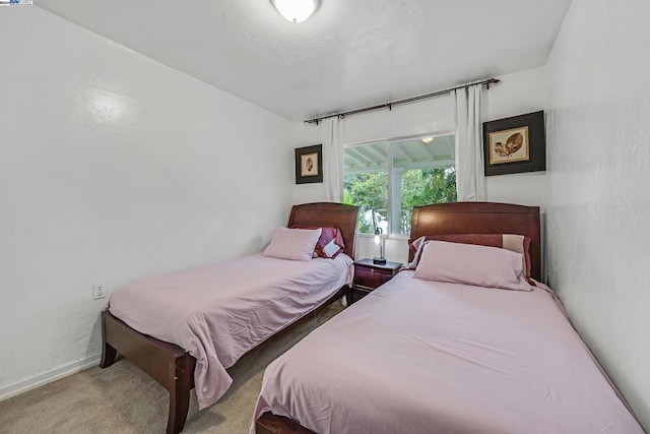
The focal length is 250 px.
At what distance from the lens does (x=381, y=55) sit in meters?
2.19

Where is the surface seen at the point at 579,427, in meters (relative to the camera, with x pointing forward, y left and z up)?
(0.67, -0.67, -0.56)

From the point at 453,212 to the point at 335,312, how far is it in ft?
5.41

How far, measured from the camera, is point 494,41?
200 centimetres

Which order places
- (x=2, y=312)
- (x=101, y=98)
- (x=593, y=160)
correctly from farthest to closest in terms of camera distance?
(x=101, y=98), (x=2, y=312), (x=593, y=160)

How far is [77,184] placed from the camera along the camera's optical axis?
73.6 inches

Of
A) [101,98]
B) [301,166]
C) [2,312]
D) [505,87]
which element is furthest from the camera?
[301,166]

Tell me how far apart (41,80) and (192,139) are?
106cm

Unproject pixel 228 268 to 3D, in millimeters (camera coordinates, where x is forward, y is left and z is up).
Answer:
(2361, 907, -484)

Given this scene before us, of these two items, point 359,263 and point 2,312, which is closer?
point 2,312

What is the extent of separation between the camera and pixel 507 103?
2488 mm

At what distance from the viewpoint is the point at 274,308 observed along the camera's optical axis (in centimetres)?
189

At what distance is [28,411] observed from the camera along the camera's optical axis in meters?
1.49

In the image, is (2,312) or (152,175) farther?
(152,175)

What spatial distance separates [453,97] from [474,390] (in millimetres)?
2799

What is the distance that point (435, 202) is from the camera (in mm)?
2865

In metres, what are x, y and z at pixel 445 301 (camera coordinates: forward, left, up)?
(1.55, -0.74, -0.52)

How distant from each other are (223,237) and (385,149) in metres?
2.26

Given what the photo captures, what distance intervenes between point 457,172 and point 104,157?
3225 mm

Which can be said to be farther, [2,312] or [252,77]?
[252,77]

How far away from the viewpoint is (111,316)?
182 centimetres

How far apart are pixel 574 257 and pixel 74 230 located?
336 centimetres

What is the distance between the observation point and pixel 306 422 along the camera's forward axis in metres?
0.90
